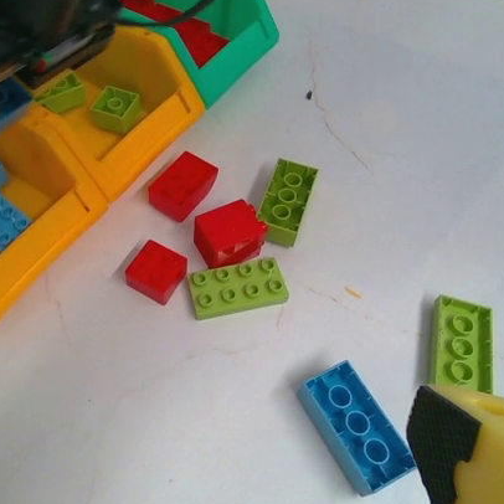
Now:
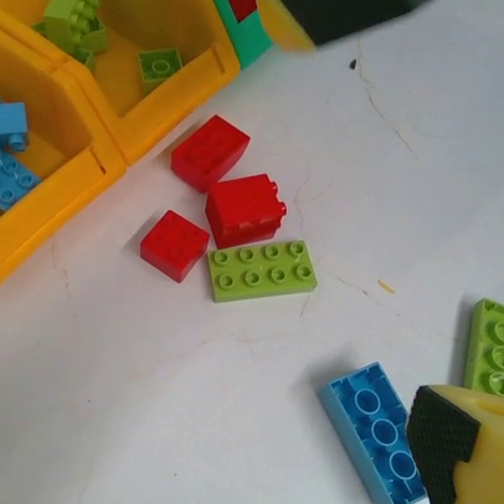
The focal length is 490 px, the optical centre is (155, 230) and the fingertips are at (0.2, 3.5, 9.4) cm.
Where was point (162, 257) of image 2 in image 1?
[145, 283]
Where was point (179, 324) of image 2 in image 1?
[165, 343]
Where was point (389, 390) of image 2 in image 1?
[359, 384]
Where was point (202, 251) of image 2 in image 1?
[183, 274]
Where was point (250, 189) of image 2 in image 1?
[232, 214]
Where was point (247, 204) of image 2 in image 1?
[231, 228]
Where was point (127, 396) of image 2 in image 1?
[121, 412]
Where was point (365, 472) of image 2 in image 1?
[344, 461]
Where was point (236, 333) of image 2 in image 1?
[218, 346]
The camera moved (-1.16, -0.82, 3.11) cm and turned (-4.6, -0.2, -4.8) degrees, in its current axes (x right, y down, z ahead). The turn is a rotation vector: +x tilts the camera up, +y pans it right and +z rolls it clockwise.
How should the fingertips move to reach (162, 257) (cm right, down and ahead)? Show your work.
In image 1: (145, 283)
Lens distortion: small
Without the rotation = (145, 283) rotated by (4.6, 0.2, 4.8) degrees = (144, 243)
Disparity in x = 144 - 162 = -18 px
Pixels from centre = 144 - 155 = -11 px
Depth = (focal length · move right - pixels from centre · move ahead) / disparity = (490 · (-1.16) - (-11) · 3.11) / (-18) = (-568.4 - (-34.21)) / (-18) = -534.19 / (-18) = 29.7 cm
Right of the camera = (x - centre x) · depth / focal length = (162 - 155) · 29.7 / 490 = 0.4 cm
Down from the camera = (y - centre y) · depth / focal length = (257 - 230) · 29.7 / 490 = 1.6 cm
Offset = (right, down, depth) - fingertips = (0.4, 1.6, 29.7) - (0.2, 3.5, 9.4) = (0.2, -1.9, 20.3) cm
If I closed now, would that point be between the fingertips? no
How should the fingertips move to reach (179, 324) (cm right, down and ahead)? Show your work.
In image 1: (165, 343)
Lens distortion: small
Without the rotation = (165, 343) rotated by (4.6, 0.2, 4.8) degrees = (159, 303)
Disparity in y = 303 - 324 = -21 px
Pixels from centre = 303 - 230 = 73 px
Depth = (focal length · move down - pixels from centre · move ahead) / disparity = (490 · (-0.82) - 73 · 3.11) / (-21) = (-401.8 - 227.03) / (-21) = -628.83 / (-21) = 29.9 cm
Right of the camera = (x - centre x) · depth / focal length = (179 - 155) · 29.9 / 490 = 1.5 cm
Down from the camera = (y - centre y) · depth / focal length = (324 - 230) · 29.9 / 490 = 5.7 cm
Offset = (right, down, depth) - fingertips = (1.5, 5.7, 29.9) - (0.2, 3.5, 9.4) = (1.3, 2.2, 20.5) cm
If I closed now, would that point be between the fingertips? no
